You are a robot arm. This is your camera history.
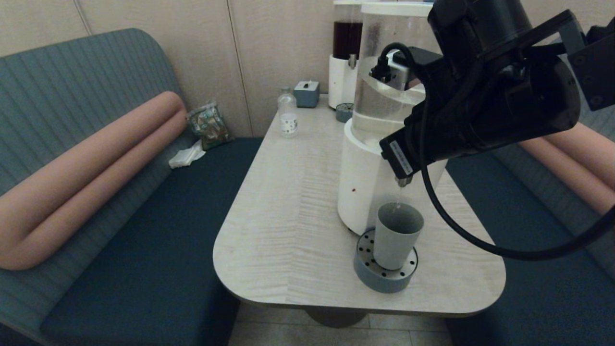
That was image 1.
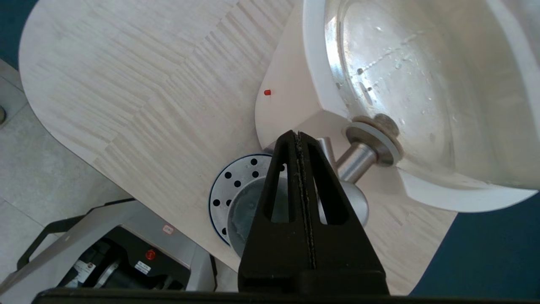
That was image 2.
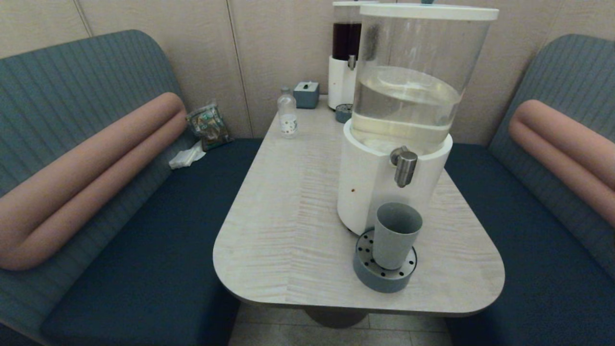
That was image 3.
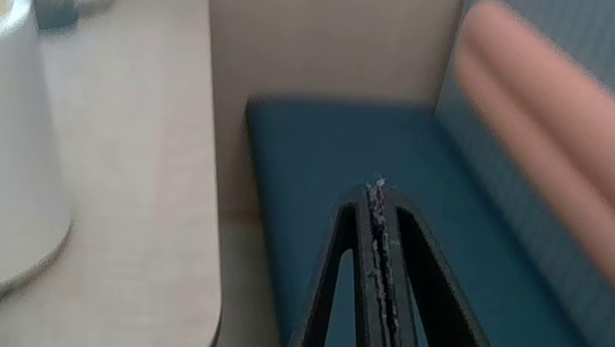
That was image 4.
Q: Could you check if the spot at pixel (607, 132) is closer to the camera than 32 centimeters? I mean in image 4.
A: no
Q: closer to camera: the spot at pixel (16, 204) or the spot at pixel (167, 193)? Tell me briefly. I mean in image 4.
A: The spot at pixel (16, 204), I think.
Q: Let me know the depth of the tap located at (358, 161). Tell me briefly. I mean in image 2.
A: It's roughly 13.9 centimeters from the lens.
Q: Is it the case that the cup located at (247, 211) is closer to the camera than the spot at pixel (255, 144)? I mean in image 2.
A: yes
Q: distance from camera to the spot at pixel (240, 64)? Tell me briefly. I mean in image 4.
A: Looks like 146.2 centimeters.
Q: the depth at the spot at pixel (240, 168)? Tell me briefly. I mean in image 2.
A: It's roughly 32.2 centimeters from the lens.
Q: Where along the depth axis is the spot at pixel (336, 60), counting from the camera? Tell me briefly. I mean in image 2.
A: I'd say 14.5 centimeters.
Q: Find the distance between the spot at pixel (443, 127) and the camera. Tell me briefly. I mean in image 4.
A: Depth: 144.9 centimeters.
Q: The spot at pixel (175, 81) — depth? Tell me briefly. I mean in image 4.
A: I'd estimate 91.4 centimeters.
